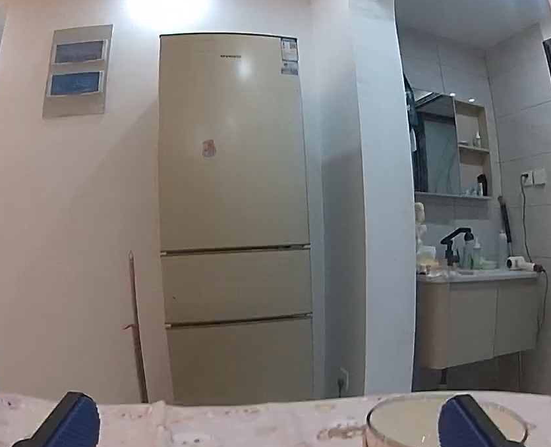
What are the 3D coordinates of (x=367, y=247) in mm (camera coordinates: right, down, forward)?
(359, 88, 1557)

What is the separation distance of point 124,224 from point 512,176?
2176mm

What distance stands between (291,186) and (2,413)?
114.5cm

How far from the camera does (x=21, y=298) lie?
1.578m

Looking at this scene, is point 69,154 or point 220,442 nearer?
point 220,442

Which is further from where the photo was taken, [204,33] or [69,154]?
[69,154]

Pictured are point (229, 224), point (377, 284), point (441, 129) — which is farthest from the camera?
point (441, 129)

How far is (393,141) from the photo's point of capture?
160.9 cm

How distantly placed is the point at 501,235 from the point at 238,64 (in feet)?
5.789

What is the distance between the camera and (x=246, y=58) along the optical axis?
1.411m

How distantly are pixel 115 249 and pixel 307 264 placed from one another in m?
0.862

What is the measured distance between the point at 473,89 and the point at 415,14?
1.972 feet

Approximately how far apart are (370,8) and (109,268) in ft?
5.409

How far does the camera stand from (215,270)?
1.342 m

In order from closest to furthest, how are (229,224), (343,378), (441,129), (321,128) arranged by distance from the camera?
(229,224)
(343,378)
(321,128)
(441,129)

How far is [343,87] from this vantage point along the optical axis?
1702 millimetres

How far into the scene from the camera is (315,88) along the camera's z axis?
1992 mm

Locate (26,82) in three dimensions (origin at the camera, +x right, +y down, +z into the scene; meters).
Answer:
(-1.211, -0.745, 1.656)

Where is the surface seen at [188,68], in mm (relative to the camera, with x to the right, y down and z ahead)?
(-303, -562, 1359)

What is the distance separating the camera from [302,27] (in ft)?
6.585

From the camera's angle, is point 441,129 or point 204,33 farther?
point 441,129

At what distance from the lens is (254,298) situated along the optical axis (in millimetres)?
1367

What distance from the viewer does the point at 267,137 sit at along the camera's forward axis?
4.638 ft
